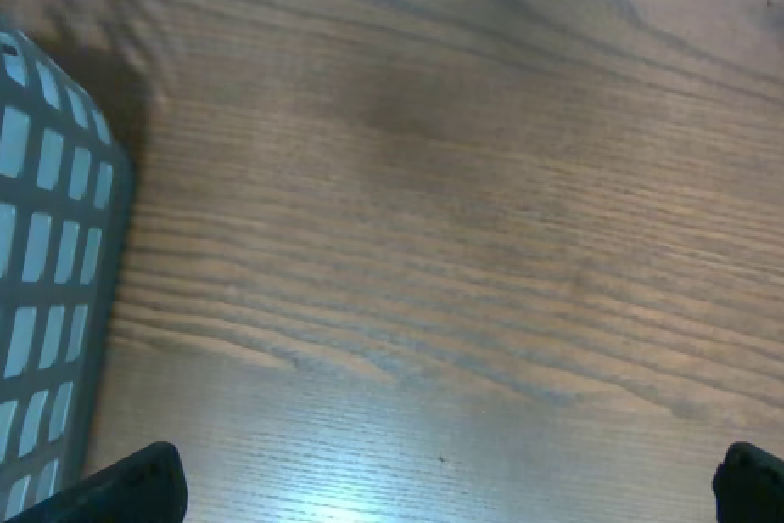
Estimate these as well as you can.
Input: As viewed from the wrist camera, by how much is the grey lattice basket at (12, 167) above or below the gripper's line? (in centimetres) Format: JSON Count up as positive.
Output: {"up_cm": 2.5}
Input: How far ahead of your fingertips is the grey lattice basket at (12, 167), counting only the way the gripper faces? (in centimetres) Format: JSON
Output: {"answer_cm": 11.5}
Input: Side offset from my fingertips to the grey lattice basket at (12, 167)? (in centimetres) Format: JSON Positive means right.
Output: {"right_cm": -14.9}
